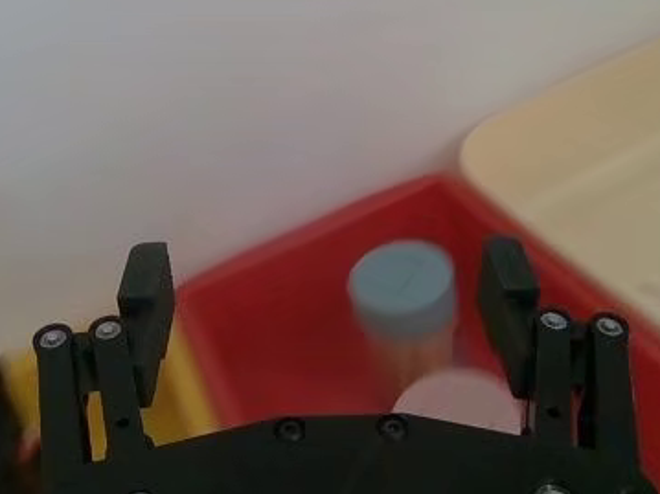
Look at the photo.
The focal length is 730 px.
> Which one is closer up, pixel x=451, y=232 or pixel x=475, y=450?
Pixel x=475, y=450
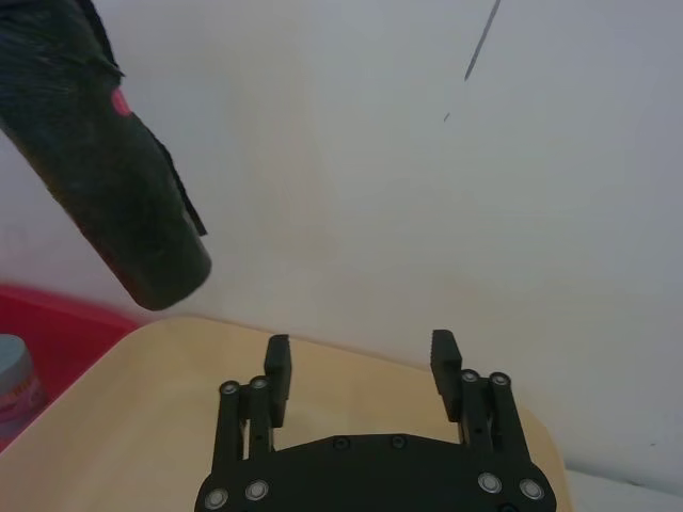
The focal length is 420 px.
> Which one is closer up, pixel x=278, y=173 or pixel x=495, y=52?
Pixel x=495, y=52
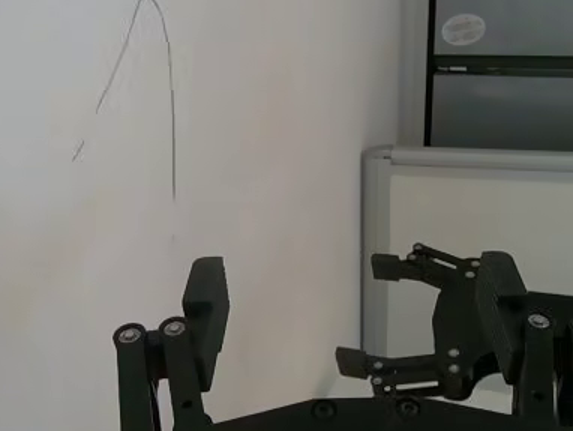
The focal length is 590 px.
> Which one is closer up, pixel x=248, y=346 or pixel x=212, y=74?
Pixel x=212, y=74
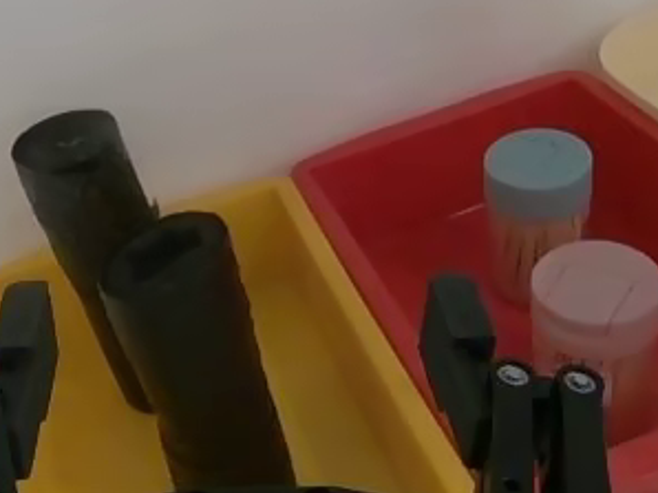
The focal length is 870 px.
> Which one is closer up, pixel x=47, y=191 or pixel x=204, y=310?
Pixel x=204, y=310
